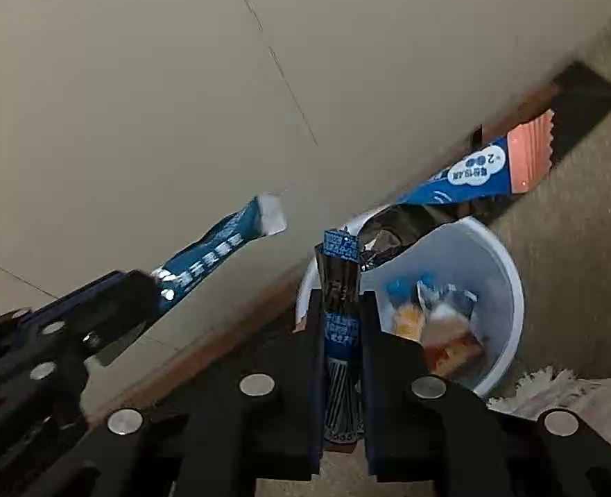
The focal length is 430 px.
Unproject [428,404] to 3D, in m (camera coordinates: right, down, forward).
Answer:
(0.022, 0.030, 0.074)

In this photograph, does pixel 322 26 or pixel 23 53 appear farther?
pixel 322 26

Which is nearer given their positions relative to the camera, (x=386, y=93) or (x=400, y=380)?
(x=400, y=380)

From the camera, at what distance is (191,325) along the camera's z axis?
68.1 centimetres

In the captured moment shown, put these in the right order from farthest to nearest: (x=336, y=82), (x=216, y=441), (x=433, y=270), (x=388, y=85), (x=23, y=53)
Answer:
1. (x=433, y=270)
2. (x=388, y=85)
3. (x=336, y=82)
4. (x=23, y=53)
5. (x=216, y=441)

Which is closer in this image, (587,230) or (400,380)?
(400,380)

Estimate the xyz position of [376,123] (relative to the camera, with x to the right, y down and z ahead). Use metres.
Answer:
(0.094, -0.166, 0.549)

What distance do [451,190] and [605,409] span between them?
0.183m

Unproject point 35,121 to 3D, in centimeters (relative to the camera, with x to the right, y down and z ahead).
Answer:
(-23.5, -9.9, 30.2)

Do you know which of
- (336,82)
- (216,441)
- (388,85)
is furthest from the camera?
(388,85)

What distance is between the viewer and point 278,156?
1.639 feet

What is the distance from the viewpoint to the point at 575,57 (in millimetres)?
724

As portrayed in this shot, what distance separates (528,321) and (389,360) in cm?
63.8

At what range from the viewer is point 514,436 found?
68mm

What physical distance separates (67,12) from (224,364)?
0.635 metres

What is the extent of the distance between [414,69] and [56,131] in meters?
0.425

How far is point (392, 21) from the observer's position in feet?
1.392

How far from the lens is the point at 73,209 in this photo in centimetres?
39.4

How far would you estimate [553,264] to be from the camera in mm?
637

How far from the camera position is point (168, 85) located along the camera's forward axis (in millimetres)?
353

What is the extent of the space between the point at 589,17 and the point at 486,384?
0.757 meters

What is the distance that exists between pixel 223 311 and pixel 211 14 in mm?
482

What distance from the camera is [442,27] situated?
0.468 meters
